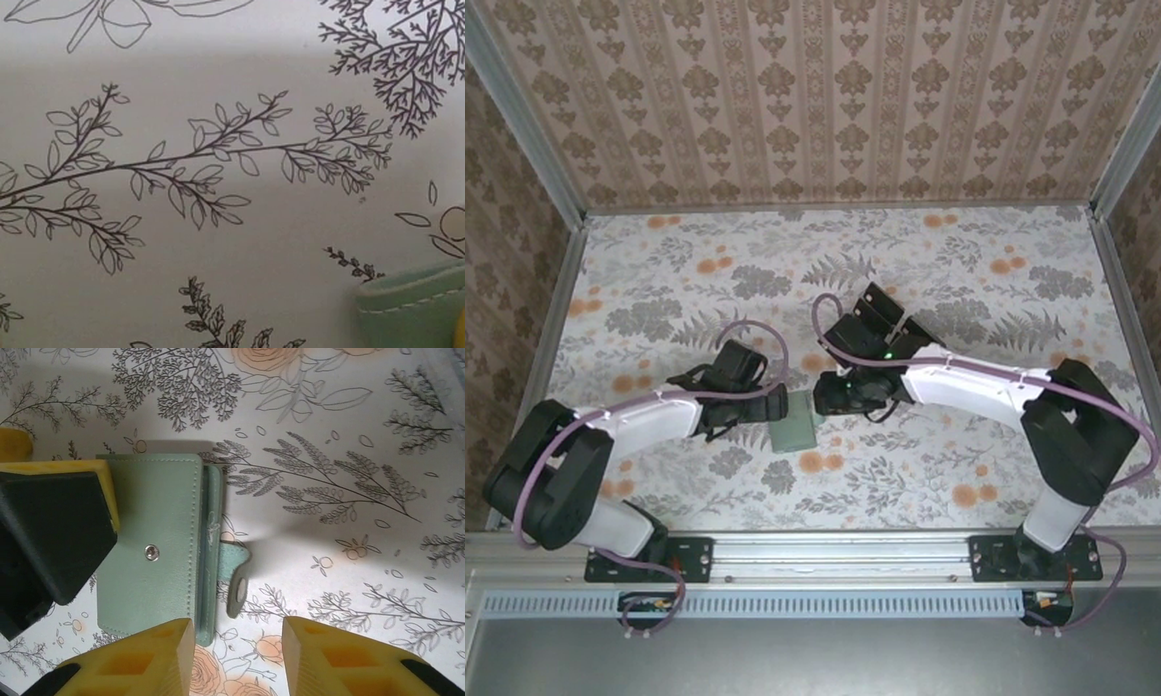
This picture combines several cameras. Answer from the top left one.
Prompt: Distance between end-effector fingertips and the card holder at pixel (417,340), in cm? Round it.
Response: 3 cm.

